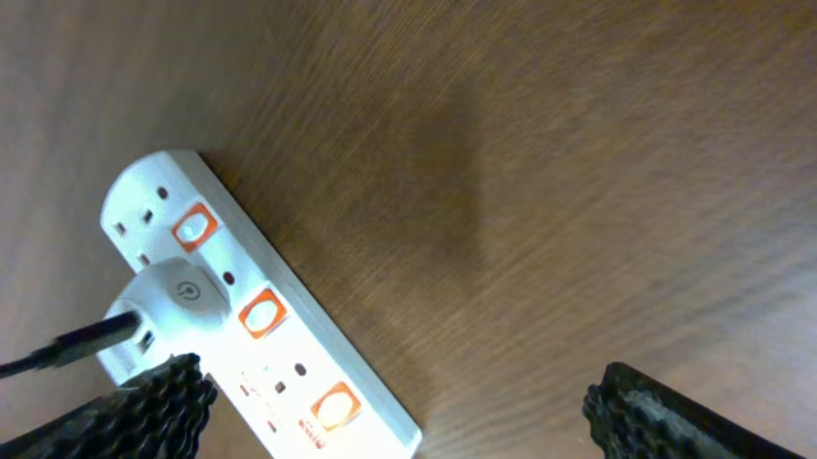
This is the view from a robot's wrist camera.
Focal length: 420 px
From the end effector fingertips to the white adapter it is 4.8in.
